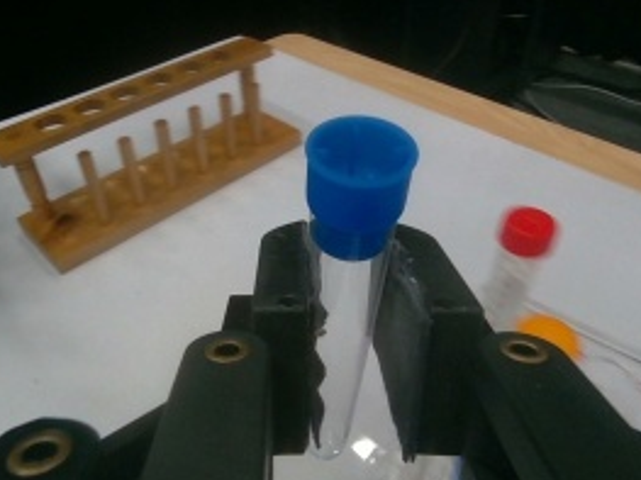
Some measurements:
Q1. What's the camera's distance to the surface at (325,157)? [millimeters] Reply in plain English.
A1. It's 65 millimetres away.

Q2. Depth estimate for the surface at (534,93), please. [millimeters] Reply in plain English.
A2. The surface at (534,93) sits about 1929 millimetres away.

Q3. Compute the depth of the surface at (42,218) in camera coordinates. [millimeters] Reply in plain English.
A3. The camera is 381 millimetres from the surface at (42,218).

